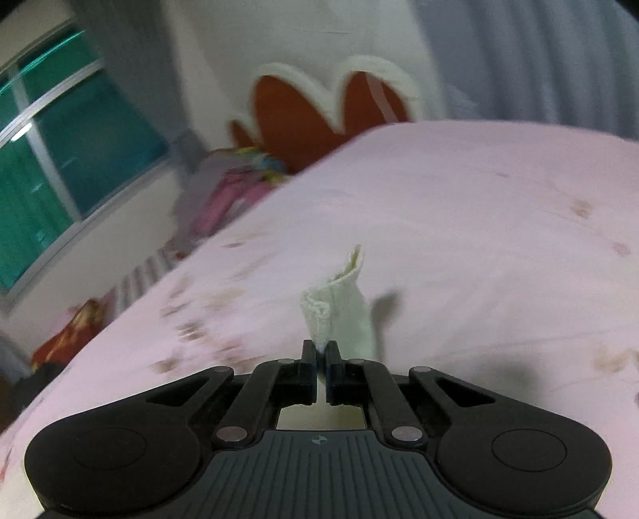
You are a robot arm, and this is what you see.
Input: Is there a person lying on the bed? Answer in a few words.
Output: No, nobody is visible.
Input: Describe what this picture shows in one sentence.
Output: A black gripper holds a piece of pale cloth over a bed with a light pink patterned cover, with a window and curtains in the background.
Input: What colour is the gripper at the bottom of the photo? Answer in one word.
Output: Black
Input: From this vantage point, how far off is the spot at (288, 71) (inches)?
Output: 36
